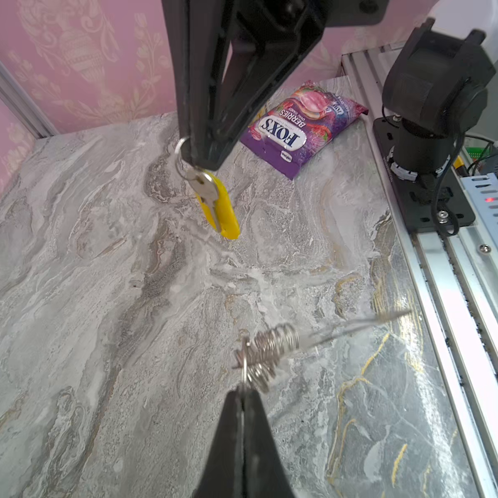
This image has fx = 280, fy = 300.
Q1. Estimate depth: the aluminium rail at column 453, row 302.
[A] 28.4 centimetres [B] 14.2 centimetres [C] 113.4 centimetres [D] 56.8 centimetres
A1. A

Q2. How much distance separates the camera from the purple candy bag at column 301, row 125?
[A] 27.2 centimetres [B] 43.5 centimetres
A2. B

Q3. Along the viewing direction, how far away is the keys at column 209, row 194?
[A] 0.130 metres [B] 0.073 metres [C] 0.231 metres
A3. A

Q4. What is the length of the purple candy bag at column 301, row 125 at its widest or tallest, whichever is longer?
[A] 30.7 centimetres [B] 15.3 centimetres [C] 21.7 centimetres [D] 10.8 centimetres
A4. B

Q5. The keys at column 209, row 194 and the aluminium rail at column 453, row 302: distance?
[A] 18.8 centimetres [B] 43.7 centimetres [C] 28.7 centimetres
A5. C

